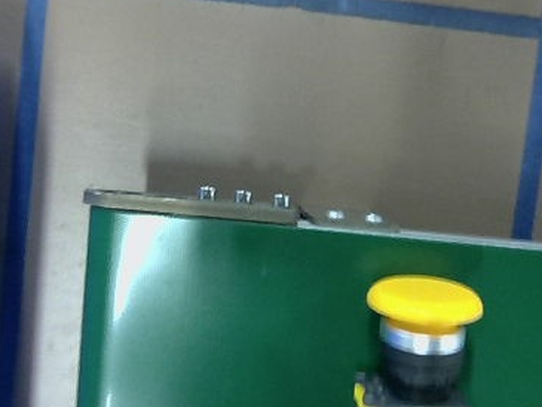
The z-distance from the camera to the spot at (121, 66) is 31.9 centimetres.
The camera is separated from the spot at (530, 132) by 32.6 centimetres.
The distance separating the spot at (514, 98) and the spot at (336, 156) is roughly 8.8 centimetres.
